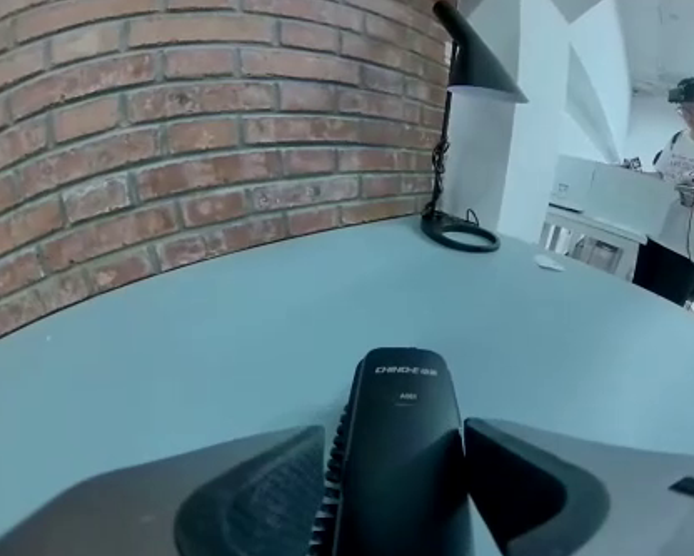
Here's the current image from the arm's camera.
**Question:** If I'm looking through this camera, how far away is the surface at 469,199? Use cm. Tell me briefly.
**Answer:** The range from the camera to the surface at 469,199 is 63.9 centimeters.

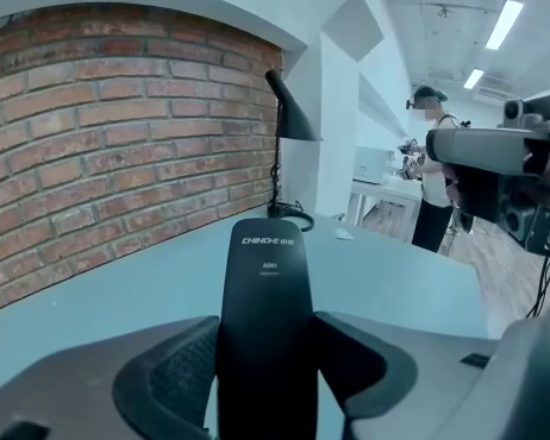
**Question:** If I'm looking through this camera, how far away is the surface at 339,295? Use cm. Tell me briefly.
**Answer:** The range from the camera to the surface at 339,295 is 33.3 centimeters.

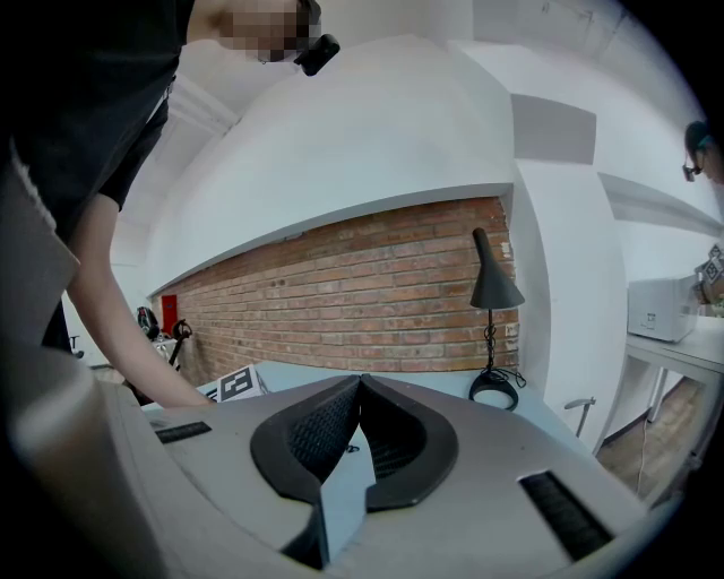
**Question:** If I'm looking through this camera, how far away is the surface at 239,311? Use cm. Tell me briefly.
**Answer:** The range from the camera to the surface at 239,311 is 99.5 centimeters.

